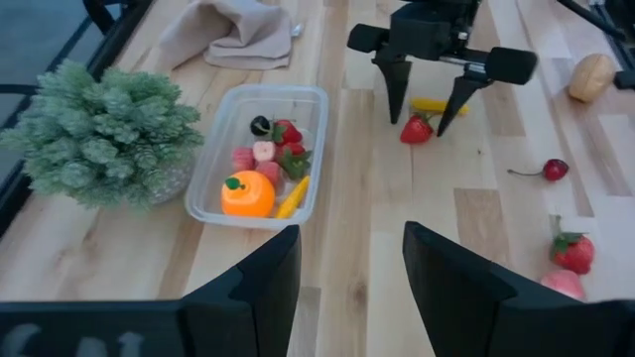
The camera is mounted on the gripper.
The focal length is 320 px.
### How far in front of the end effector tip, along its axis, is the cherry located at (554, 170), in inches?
8.6in

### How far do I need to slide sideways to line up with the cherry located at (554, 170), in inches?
right 9.1in

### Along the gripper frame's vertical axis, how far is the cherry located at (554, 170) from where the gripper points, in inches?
down 1.8in

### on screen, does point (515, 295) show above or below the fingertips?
below

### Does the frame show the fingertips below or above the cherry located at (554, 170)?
below

